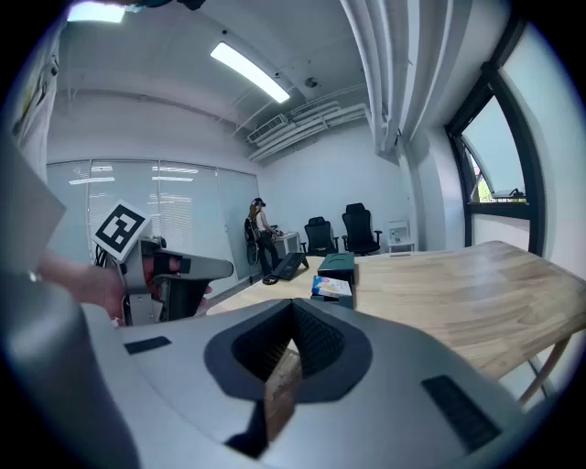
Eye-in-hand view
Please determine how far apart the container seen at [337, 265] and pixel [243, 188] are. Measure in feet. Just the number.
10.0
Depth to the container seen at [337, 265], please. Measure in feet. Just the number.
1.9
Could you check which is nearer to the camera, pixel [345, 301] or pixel [353, 169]?
pixel [345, 301]
Which one is farther, camera-wise: pixel [243, 221] or pixel [178, 191]?
pixel [243, 221]
Which one is less deep in the scene, pixel [335, 191] or pixel [243, 188]?
pixel [335, 191]
What's the z-distance of pixel [222, 137] from the camera in feet? Just the number.
8.4
How far is pixel [222, 137] away from pixel [345, 301] in feet? Just the number.
12.0
Compute the norm of the vector from pixel [178, 191] to pixel [353, 169]. Measure in feet. Just the number.
10.4
